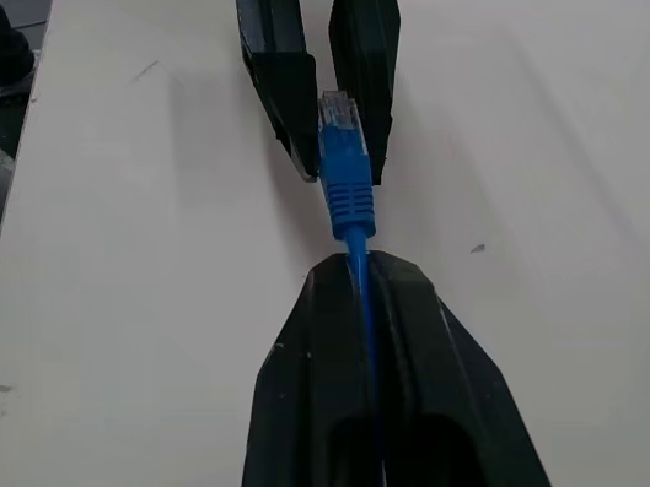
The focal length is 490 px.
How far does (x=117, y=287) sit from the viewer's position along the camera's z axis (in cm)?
15.6

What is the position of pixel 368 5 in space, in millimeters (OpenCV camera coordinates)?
(12, -65, 130)

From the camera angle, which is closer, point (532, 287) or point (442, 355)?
point (442, 355)

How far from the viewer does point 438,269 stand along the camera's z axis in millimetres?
173

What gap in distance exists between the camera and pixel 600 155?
20.9 centimetres

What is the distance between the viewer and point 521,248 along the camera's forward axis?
0.18 meters

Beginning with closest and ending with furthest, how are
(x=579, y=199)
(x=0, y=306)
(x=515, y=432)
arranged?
1. (x=515, y=432)
2. (x=0, y=306)
3. (x=579, y=199)

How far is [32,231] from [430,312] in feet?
0.48

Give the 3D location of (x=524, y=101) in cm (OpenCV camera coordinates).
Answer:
(9.0, -6.4, 21.8)

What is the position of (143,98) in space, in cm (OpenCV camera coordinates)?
(-7.4, -5.9, 19.4)

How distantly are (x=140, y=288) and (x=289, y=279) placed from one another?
49mm

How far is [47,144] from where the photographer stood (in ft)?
0.59

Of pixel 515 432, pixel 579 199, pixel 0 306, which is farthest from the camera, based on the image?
pixel 579 199

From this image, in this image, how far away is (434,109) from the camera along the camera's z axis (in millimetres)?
209

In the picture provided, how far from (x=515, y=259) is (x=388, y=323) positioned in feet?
0.40

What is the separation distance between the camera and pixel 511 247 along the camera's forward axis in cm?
18.1

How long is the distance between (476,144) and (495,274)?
0.06 metres

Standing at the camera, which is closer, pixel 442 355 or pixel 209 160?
pixel 442 355

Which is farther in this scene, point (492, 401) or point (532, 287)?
point (532, 287)

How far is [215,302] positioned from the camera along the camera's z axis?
15.7 cm

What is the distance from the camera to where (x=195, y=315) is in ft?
0.51

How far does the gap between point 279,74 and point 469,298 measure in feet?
0.33

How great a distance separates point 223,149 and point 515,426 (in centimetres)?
15.2
